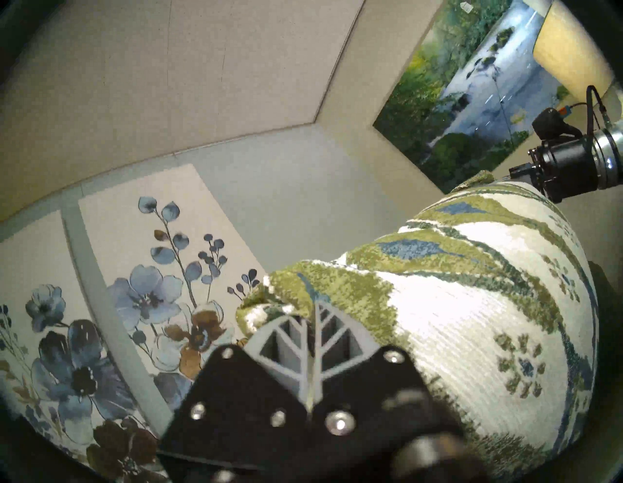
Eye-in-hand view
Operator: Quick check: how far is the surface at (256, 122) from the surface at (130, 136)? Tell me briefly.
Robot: Around 32.7 inches, point to point.
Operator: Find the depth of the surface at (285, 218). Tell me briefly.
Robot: 53.8 inches.
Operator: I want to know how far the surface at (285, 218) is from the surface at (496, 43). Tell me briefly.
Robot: Straight line: 58.7 inches.
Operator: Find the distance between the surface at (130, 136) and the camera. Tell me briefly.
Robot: 42.8 inches, roughly.
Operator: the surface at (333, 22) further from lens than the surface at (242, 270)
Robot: yes
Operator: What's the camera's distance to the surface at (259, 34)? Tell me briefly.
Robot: The depth is 43.6 inches.
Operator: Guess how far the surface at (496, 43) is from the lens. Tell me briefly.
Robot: It's roughly 35.4 inches from the lens.
